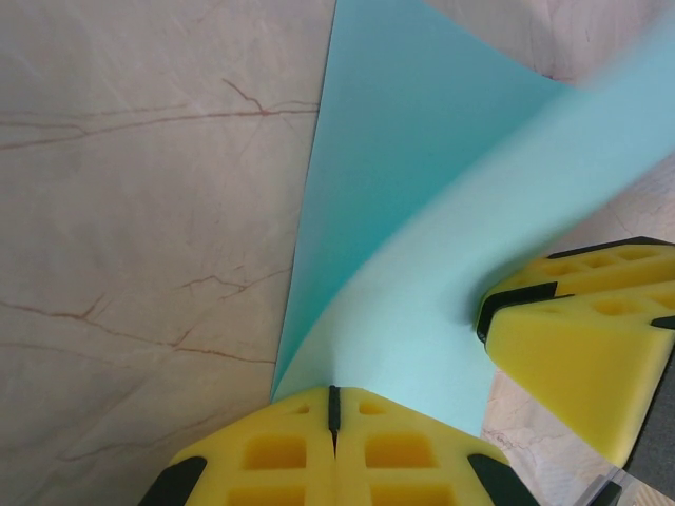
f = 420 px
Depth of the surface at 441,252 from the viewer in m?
0.104 m

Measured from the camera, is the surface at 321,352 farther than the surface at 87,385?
yes

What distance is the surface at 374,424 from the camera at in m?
0.072 m

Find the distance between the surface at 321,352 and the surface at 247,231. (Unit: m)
0.033 m

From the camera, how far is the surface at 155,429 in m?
0.068 m

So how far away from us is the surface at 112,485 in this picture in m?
0.066 m

